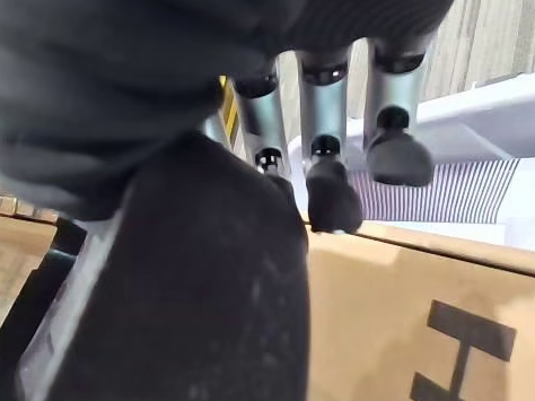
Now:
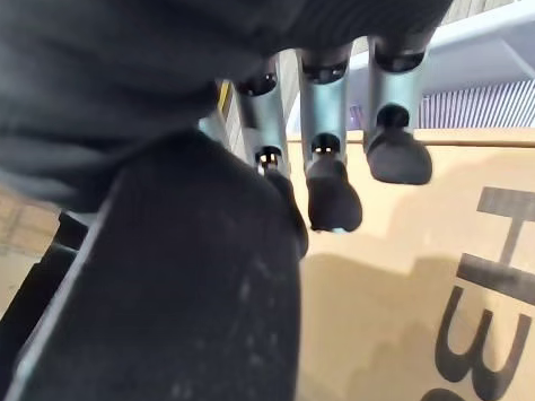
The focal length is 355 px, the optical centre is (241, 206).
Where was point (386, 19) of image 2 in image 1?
on the gripper
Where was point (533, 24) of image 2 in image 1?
[492, 109]
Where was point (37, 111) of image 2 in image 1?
on the gripper
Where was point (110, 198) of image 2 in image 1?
on the gripper
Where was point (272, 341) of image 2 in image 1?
on the gripper
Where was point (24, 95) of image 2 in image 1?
on the gripper
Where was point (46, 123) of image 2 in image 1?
on the gripper
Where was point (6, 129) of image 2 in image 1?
on the gripper
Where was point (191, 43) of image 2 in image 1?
on the gripper
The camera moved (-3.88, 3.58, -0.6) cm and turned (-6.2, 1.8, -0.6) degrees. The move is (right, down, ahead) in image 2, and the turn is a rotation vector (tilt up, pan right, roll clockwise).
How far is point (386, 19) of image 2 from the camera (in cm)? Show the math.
Same point in image 1: it moves with the camera, so can't triangulate
Estimated depth ≈ 8.1 cm
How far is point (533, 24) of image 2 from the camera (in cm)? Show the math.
Same point in image 1: (492, 109)
Lens distortion: small
Without the rotation = (492, 109) rotated by (6.2, -1.8, 0.6) degrees = (485, 72)
Disparity in x = 485 − 533 = -48 px
Pixels from centre = 485 − 241 = 244 px
Depth = (focal length × move right − pixels from centre × move ahead) ÷ disparity = (355 × (-3.88) − 244 × (-0.6)) ÷ (-48) = (-1377.4 − (-146.4)) ÷ (-48) = -1231 ÷ (-48) = 25.6 cm
